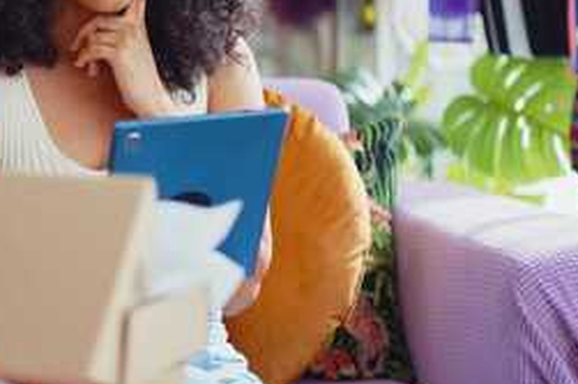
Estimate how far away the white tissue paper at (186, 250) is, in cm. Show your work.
Endpoints: (214, 206), (214, 314)
Physical size ≈ 7.3 cm
Size in the image = 314 - 206 = 108 px
Focal length ≈ 1420 px
Depth = focal length * physical size / size in the image = 1420 * 7.3 / 108 = 96.0 cm
